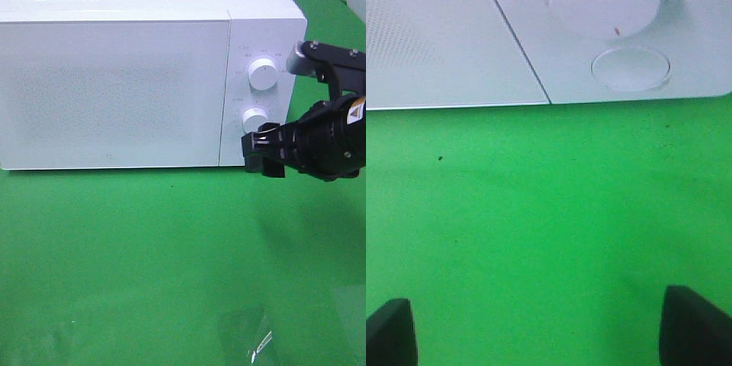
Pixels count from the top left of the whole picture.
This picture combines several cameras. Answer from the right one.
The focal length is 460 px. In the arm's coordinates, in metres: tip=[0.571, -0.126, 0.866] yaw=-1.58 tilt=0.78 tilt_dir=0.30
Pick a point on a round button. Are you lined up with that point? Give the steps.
Round button: pixel (630, 69)
Spot straight below the gripper: (585, 353)
Offset right in the image ≈ 0.032 m
Offset up in the image ≈ 0.104 m
Image right, in the arm's axes = (cos(yaw), sin(yaw)) = (cos(-1.58), sin(-1.58)) = (-0.009, -1.000)
Image up, in the arm's axes = (-sin(yaw), cos(yaw)) = (1.000, -0.009)
Move = offset right * image right + offset up * image up = 0.032 * (-0.009, -1.000) + 0.104 * (1.000, -0.009) = (0.104, -0.033) m
New position = tip + move = (0.571, -0.126) + (0.104, -0.033) = (0.675, -0.159) m
Length of the move = sqrt(0.104^2 + (-0.033)^2) = 0.109 m
Lined up (within 0.02 m)? 0.109 >= 0.02, so no
